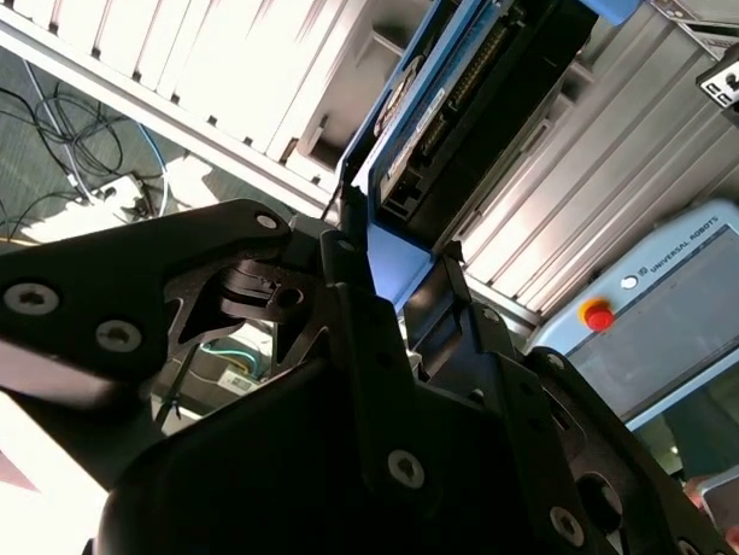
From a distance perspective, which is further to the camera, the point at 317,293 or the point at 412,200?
the point at 412,200

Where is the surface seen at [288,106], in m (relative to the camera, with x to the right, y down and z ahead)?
(-0.079, -0.168, 0.466)

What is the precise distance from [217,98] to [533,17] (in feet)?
1.32

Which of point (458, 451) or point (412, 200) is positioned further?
point (412, 200)

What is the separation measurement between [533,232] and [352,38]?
0.28 m

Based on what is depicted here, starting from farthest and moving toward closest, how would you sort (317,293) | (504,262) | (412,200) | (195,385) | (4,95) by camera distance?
1. (195,385)
2. (4,95)
3. (504,262)
4. (412,200)
5. (317,293)

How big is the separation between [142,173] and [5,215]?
0.47m

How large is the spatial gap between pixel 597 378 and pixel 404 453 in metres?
0.61

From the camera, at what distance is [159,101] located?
46.1cm

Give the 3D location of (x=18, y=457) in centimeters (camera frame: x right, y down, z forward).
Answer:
(-4.9, 2.5, 6.5)

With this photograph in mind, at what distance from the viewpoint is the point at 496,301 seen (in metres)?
0.58

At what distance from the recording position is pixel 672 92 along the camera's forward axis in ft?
1.50

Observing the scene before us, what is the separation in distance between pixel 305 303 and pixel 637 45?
0.47 meters

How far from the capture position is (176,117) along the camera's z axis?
1.538ft

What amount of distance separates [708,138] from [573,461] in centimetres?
51.2

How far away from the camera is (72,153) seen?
1.32 m

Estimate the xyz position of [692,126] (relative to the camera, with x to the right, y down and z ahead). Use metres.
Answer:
(0.323, -0.151, 0.475)

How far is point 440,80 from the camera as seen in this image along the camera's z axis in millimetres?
138

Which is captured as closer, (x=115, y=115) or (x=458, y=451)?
(x=458, y=451)

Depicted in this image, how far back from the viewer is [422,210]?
145 millimetres

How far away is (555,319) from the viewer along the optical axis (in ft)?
1.84

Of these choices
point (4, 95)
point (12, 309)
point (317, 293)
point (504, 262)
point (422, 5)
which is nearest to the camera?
point (12, 309)

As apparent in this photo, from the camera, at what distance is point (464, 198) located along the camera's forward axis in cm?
14.3
